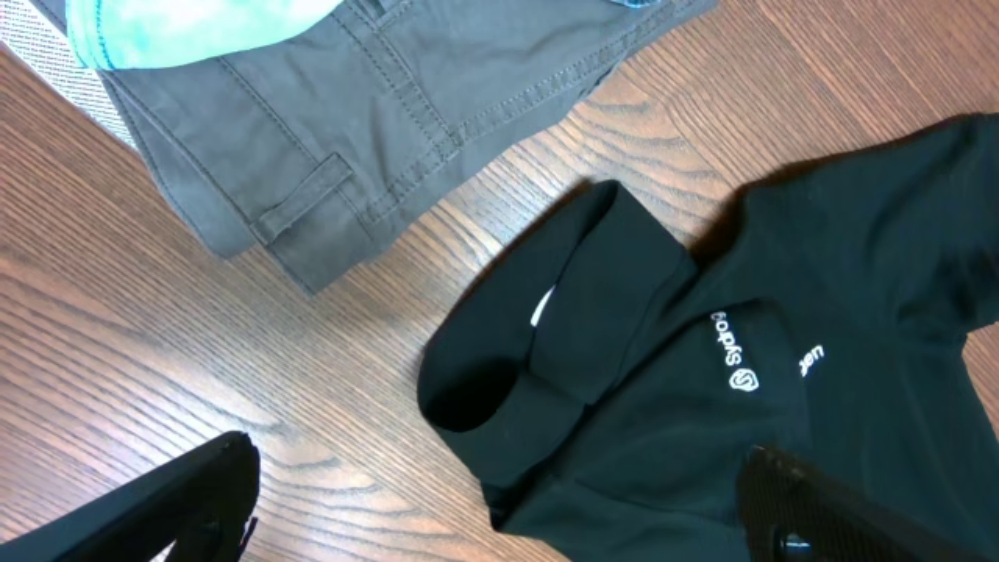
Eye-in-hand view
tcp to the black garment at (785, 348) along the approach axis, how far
about 20.1 centimeters
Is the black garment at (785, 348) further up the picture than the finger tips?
yes
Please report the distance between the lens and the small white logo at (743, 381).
about 31.1 centimeters
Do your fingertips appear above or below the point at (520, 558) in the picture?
above
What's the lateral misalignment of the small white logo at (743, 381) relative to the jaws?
14.9 centimeters right
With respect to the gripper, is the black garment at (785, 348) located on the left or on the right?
right
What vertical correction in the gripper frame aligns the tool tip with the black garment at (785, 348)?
10.8 centimeters down
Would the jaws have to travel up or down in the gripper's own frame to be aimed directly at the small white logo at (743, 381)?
down
